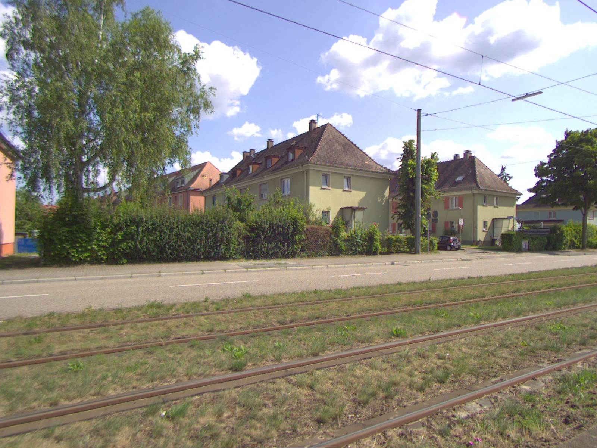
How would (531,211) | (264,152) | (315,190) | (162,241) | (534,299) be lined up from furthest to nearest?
(531,211) > (264,152) > (315,190) > (162,241) > (534,299)

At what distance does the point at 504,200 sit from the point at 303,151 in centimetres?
2863

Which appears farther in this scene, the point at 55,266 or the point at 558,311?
the point at 55,266

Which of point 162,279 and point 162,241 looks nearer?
point 162,279

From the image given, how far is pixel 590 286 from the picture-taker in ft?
32.2

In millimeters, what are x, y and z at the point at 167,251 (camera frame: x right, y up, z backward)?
(-6685, -1358, -18756)

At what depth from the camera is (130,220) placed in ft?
58.5

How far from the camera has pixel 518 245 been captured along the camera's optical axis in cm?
3572

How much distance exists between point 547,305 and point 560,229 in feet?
134

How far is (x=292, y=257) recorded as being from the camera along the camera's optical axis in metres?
22.0

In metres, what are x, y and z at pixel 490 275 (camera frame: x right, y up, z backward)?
(6.39, -1.65, -12.15)

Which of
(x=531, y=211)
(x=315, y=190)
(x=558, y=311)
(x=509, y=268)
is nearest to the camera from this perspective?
(x=558, y=311)

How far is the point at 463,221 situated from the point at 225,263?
33.6 meters

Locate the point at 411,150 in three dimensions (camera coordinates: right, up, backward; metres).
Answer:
(9.62, 6.01, -31.26)

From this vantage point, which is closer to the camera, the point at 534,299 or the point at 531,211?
the point at 534,299

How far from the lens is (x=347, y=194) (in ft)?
98.9

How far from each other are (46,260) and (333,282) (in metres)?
13.2

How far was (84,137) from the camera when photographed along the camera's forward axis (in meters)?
16.2

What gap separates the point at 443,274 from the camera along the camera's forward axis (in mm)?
13255

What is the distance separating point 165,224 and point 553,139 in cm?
4087

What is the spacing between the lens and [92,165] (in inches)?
634

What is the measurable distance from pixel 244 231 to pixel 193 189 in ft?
110

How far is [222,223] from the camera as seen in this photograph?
799 inches
